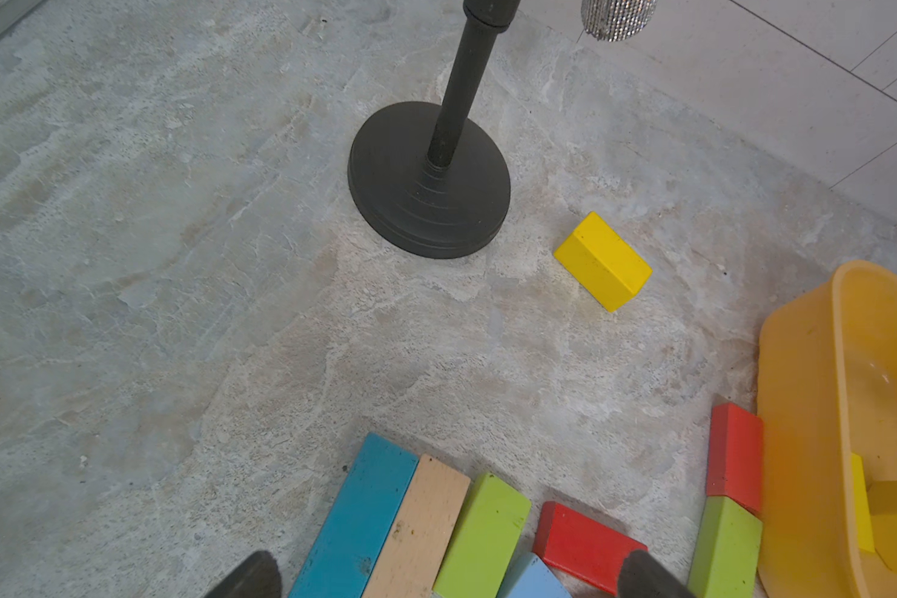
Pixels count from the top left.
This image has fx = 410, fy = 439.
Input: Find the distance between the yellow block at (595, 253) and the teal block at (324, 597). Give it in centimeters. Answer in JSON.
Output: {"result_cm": 23.1}
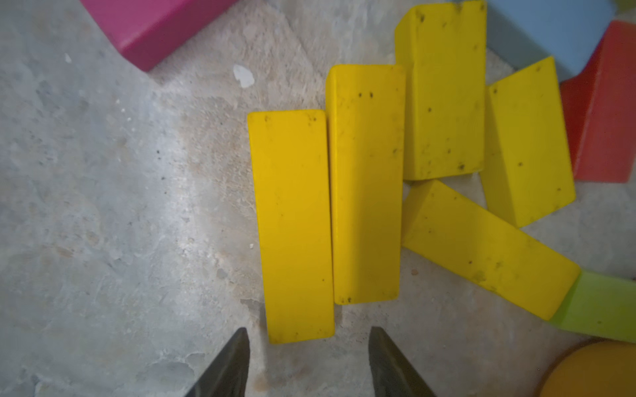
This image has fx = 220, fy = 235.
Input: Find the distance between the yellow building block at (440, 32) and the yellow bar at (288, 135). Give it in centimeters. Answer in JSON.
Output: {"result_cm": 7.1}
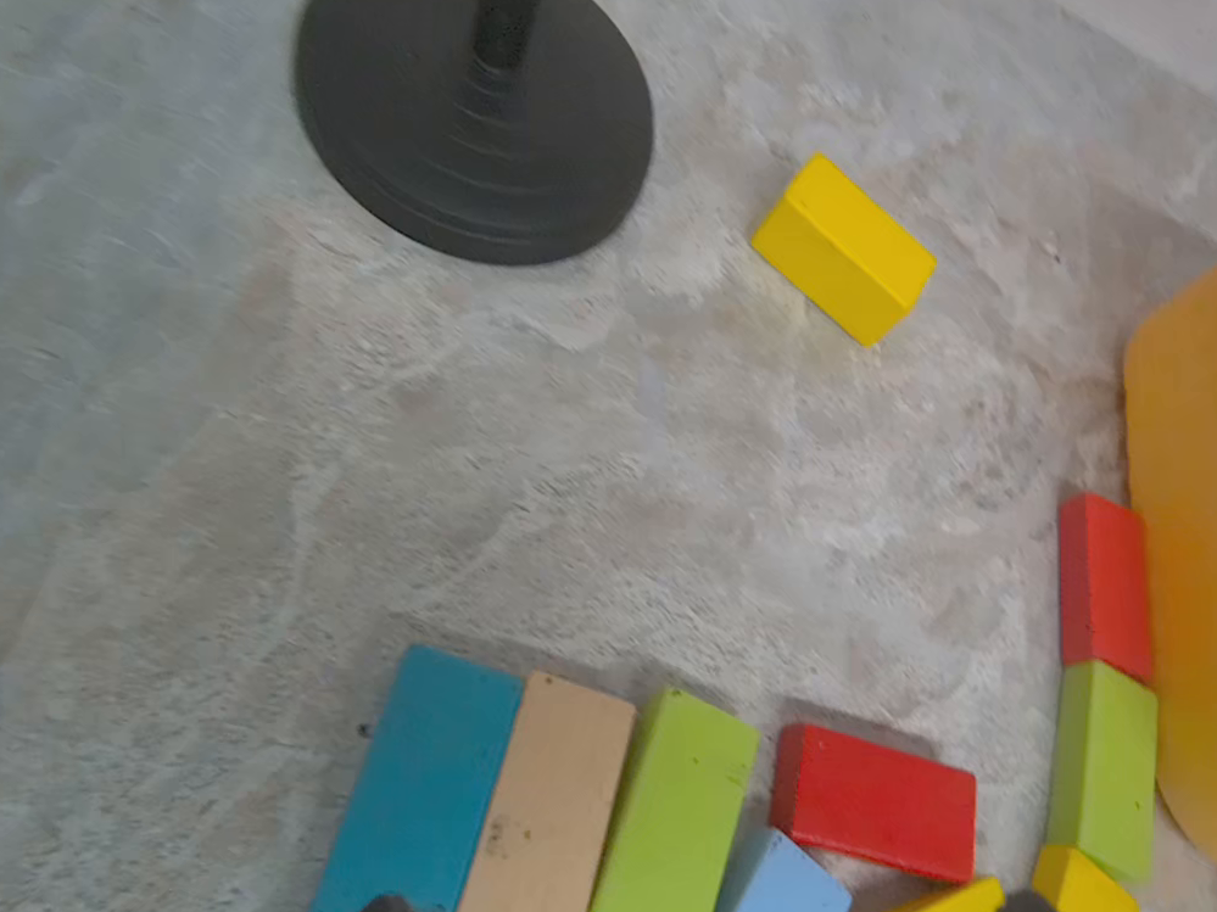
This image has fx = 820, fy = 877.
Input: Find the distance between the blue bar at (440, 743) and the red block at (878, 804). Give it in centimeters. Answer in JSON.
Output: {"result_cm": 11.5}
